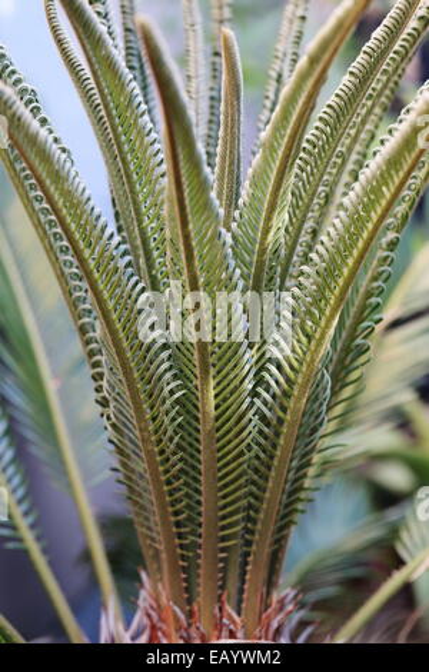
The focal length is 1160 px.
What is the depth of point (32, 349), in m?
1.03
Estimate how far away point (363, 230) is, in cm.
68.4
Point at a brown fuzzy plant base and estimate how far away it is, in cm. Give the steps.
Pixel: (192, 632)
Opposite edges: (100, 624), (311, 626)
Apparent size = √((311 - 100)² + (626 - 624)²) = 211 px
Real size ≈ 15.0 cm
Distance = focal length × real size / apparent size = 1160 × 15.0 / 211 = 82.5 cm
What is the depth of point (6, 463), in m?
0.97
